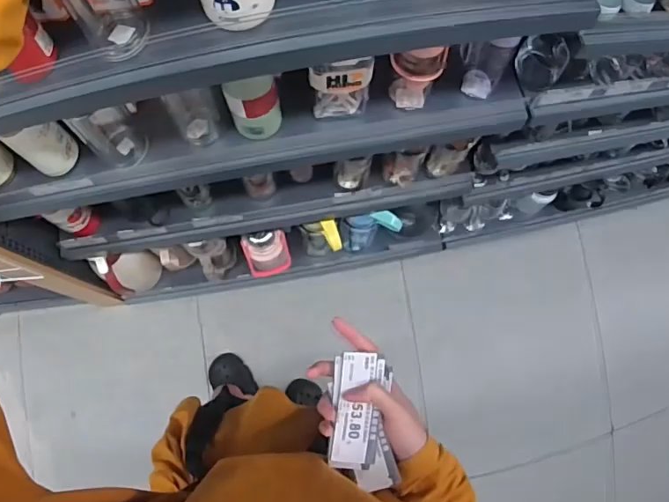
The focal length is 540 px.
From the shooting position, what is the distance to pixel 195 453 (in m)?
0.557

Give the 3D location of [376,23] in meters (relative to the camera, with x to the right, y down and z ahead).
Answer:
(0.050, -0.227, 0.515)

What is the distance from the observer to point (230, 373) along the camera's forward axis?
1491 mm

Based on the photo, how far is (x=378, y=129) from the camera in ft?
2.689

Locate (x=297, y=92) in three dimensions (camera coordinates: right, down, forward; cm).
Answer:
(-4.8, -22.6, 75.0)

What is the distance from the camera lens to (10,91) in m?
0.470

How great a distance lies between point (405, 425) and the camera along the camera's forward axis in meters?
0.453

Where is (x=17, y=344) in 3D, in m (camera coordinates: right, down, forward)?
(-0.970, 0.314, 1.462)

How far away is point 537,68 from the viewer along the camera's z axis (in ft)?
2.525

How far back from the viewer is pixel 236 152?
0.813m

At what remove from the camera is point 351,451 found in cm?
46.0

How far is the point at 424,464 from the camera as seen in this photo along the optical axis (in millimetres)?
460
